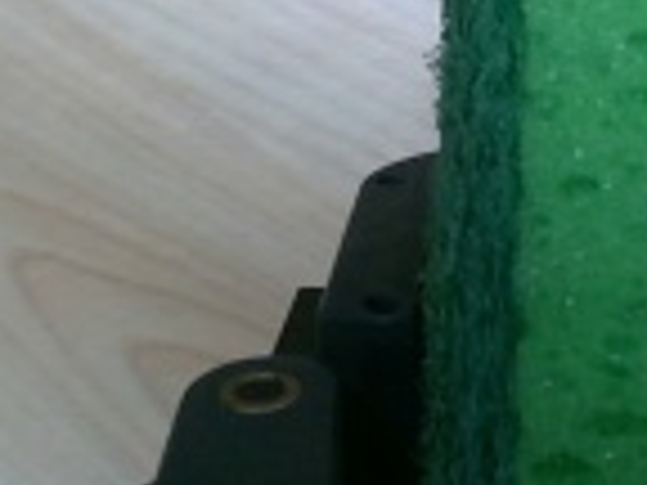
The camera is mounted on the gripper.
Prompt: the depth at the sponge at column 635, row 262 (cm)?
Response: 6.0

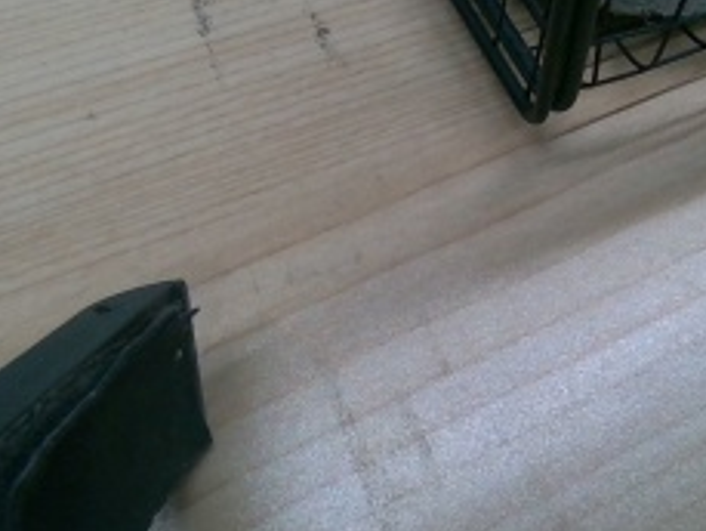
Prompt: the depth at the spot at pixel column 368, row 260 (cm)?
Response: 11.1

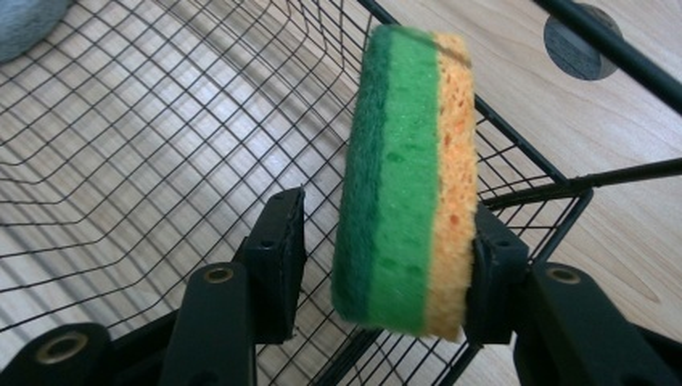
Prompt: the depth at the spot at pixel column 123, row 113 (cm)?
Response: 17.3

